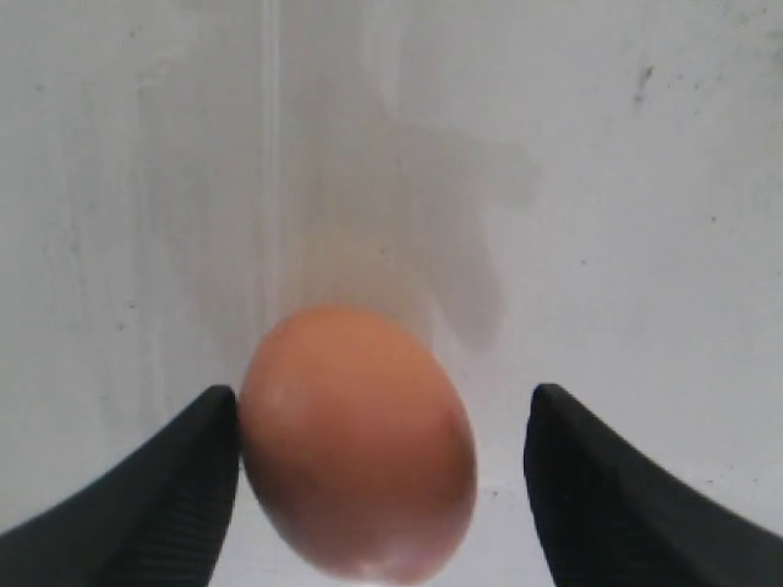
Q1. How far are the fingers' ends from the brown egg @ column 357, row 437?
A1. 18 millimetres

